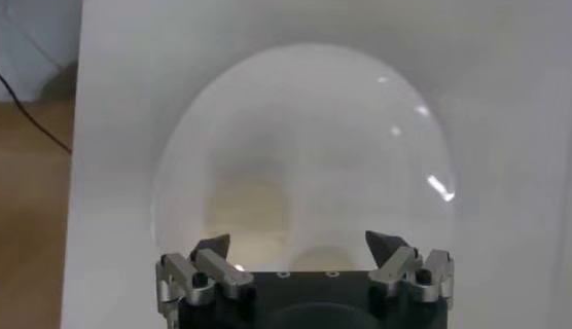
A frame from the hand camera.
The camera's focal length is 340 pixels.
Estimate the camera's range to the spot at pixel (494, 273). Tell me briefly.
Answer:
Approximately 42.7 centimeters.
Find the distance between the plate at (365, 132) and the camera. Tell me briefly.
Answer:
35.6 centimeters.
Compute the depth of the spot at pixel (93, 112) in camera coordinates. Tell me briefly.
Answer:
The depth is 29.1 centimeters.
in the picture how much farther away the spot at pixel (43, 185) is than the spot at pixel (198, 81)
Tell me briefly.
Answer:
Close to 64.5 centimeters.
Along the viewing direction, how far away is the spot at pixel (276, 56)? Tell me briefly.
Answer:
It's about 30.7 centimeters away.
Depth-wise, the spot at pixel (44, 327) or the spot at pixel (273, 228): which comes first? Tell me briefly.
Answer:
The spot at pixel (273, 228) is nearer the lens.
